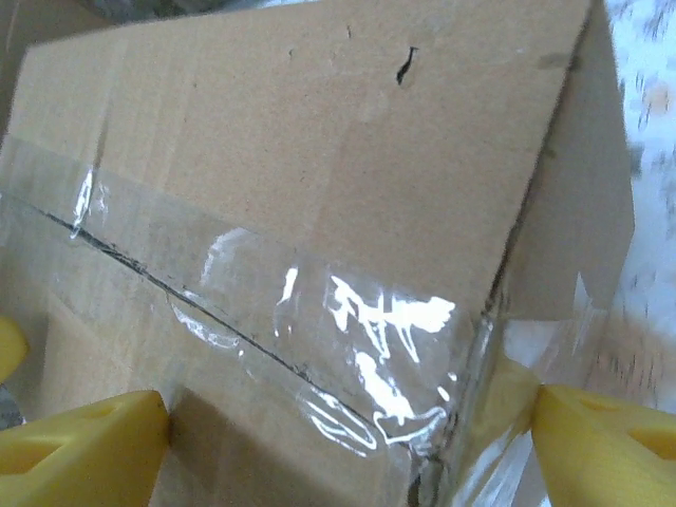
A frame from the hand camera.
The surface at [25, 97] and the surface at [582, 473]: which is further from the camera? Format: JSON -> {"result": "surface at [25, 97]"}
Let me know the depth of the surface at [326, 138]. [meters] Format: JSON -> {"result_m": 0.081}
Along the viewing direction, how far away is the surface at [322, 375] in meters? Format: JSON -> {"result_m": 0.075}
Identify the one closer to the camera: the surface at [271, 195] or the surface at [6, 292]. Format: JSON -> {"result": "surface at [271, 195]"}
